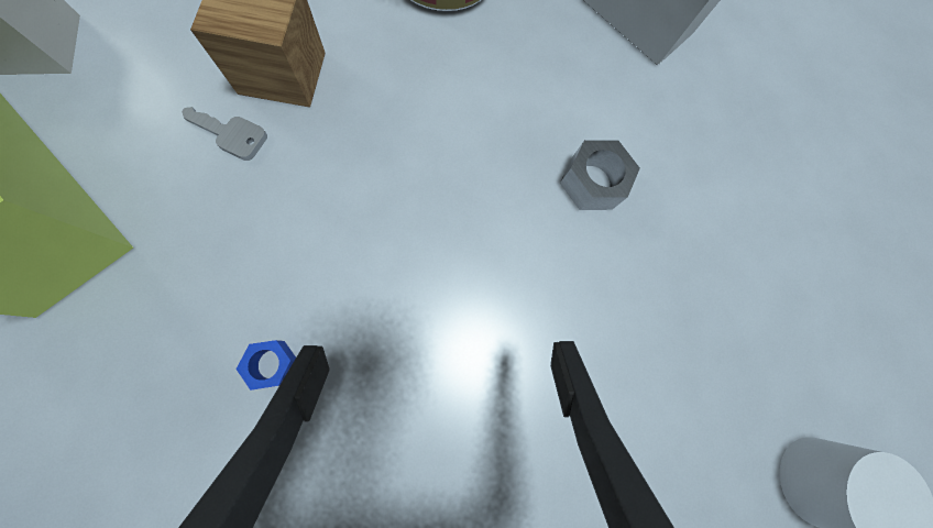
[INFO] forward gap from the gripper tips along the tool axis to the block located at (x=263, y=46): 100 mm.
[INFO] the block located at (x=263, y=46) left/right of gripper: Left.
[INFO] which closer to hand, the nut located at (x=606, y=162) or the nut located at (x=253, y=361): The nut located at (x=253, y=361).
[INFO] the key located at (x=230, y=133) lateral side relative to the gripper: Left.
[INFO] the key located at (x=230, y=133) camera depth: 190 mm.
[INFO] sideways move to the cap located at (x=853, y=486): 166 mm right.
